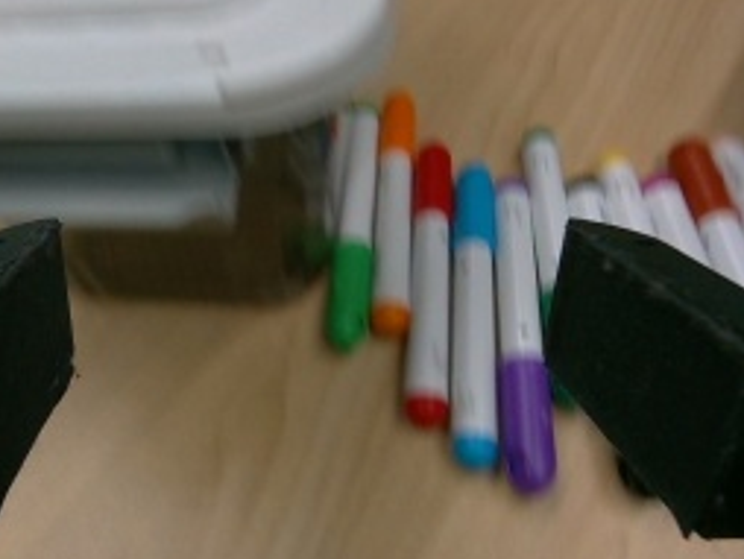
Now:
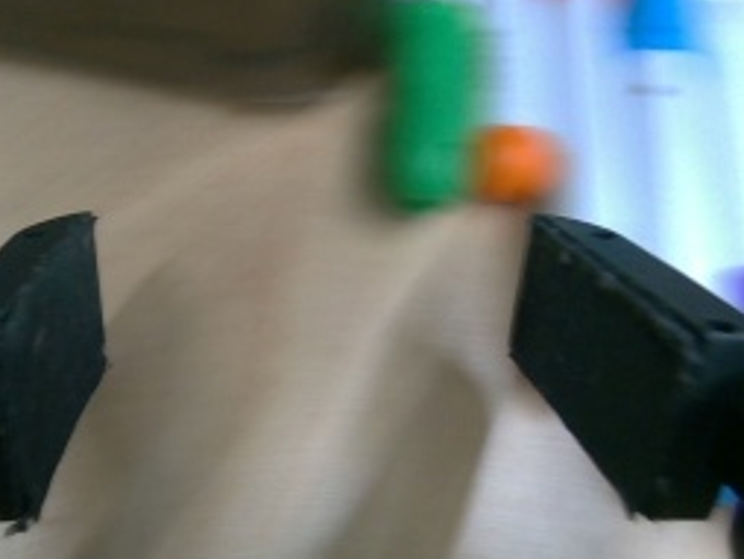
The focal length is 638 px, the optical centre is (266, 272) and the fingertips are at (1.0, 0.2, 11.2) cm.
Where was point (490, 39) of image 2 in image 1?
[377, 253]
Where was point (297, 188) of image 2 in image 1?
[293, 345]
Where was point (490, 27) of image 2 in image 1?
[377, 246]
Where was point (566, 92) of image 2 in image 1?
[413, 277]
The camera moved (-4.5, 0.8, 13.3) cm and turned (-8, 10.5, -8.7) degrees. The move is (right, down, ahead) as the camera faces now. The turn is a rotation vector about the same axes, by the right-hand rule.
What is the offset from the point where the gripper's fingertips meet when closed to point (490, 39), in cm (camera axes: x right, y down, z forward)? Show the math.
In image 1: (377, 253)
Lens distortion: small
Corrected for the turn = (377, 253) rotated by (8, -10.5, 8.7) degrees = (268, 172)
Disparity in x = 268 - 490 = -222 px
Pixels from centre = 268 - 266 = 2 px
Depth = (focal length * move right - pixels from centre * move ahead) / disparity = (638 * (-4.5) - 2 * 13.3) / (-222) = (-2871 - 26.6) / (-222) = -2897.6 / (-222) = 13.1 cm
Right of the camera = (x - centre x) * depth / focal length = (490 - 266) * 13.1 / 638 = 4.6 cm
Down from the camera = (y - centre y) * depth / focal length = (39 - 272) * 13.1 / 638 = -4.8 cm
From the fingertips = (right, down, depth) - fingertips = (4.6, -4.8, 13.1) - (1.0, 0.2, 11.2) = (3.6, -5.0, 1.9) cm
Is that point where the fingertips would close? no
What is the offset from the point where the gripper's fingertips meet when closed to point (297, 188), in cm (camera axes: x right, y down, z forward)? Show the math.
In image 1: (293, 345)
Lens distortion: small
Corrected for the turn = (293, 345) rotated by (8, -10.5, 8.7) degrees = (171, 250)
Disparity in x = 171 - 297 = -126 px
Pixels from centre = 171 - 266 = -95 px
Depth = (focal length * move right - pixels from centre * move ahead) / disparity = (638 * (-4.5) - (-95) * 13.3) / (-126) = (-2871 - (-1263.5)) / (-126) = -1607.5 / (-126) = 12.8 cm
Right of the camera = (x - centre x) * depth / focal length = (297 - 266) * 12.8 / 638 = 0.6 cm
Down from the camera = (y - centre y) * depth / focal length = (188 - 272) * 12.8 / 638 = -1.7 cm
From the fingertips = (right, down, depth) - fingertips = (0.6, -1.7, 12.8) - (1.0, 0.2, 11.2) = (-0.4, -1.9, 1.6) cm
Is that point where the fingertips would close? no
